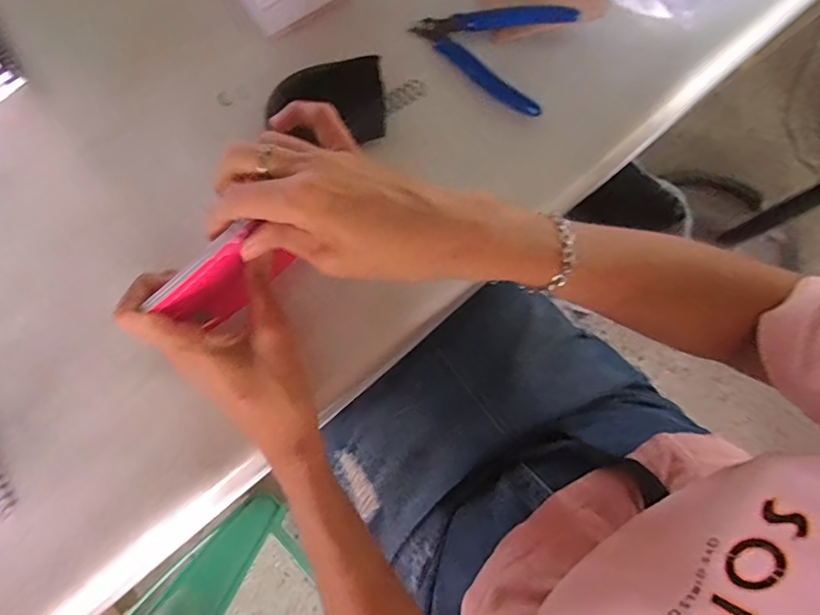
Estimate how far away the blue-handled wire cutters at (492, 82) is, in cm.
40.4
